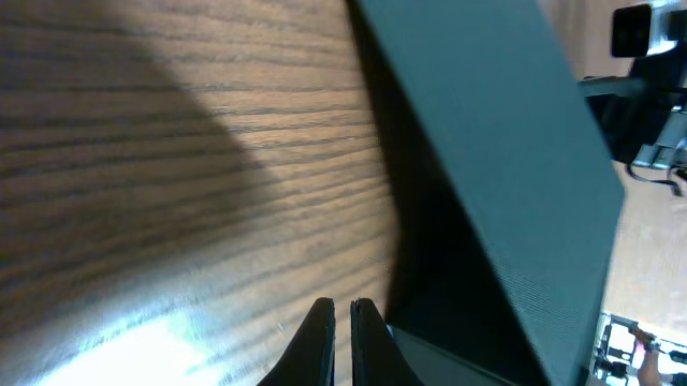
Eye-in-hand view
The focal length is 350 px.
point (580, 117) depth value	8.6 inches
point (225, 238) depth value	4.1 inches
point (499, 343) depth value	6.1 inches
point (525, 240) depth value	5.4 inches
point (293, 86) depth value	4.6 inches
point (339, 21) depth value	5.0 inches
